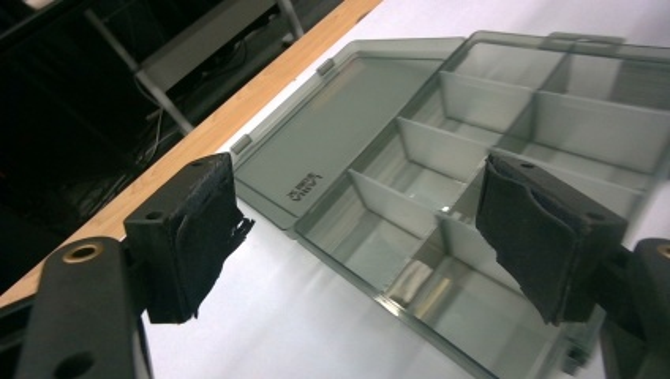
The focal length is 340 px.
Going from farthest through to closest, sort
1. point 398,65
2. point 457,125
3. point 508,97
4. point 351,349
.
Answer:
point 398,65
point 457,125
point 508,97
point 351,349

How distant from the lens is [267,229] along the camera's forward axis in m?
0.255

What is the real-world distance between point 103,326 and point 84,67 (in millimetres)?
1897

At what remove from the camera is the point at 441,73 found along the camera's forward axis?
0.230 meters

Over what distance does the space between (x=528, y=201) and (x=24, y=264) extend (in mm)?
1427

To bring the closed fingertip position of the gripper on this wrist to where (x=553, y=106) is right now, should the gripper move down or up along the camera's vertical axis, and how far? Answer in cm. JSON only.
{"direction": "up", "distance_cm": 4.2}

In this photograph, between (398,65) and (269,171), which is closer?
(269,171)

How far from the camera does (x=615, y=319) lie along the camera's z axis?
0.214 ft

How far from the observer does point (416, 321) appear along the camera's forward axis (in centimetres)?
14.1

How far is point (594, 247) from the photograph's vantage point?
0.069 metres

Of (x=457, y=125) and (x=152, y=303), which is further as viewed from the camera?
(x=457, y=125)

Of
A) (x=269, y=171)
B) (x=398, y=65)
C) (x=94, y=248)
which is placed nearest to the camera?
(x=94, y=248)

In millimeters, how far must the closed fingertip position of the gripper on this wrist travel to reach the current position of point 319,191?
125

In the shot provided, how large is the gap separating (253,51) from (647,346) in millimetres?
2163

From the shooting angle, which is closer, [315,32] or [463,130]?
[463,130]

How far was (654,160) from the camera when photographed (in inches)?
6.84

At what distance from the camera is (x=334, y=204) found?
20.7cm

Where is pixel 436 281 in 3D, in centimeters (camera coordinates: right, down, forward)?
(5.6, 5.1, 18.8)

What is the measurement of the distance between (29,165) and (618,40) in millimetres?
1915

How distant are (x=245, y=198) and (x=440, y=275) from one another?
15.4cm

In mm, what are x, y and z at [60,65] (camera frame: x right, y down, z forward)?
(-1152, -522, 1430)

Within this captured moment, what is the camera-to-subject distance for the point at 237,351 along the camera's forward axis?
205 millimetres

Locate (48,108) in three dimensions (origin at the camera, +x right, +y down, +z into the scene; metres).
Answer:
(-0.978, -0.278, 1.160)

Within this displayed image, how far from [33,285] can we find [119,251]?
380mm

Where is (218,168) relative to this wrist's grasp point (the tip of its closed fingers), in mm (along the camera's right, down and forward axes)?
(-36, -1, -16)

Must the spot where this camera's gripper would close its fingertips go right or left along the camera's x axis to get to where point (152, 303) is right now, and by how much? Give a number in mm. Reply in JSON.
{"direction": "left", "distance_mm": 44}

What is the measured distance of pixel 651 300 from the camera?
0.186 feet
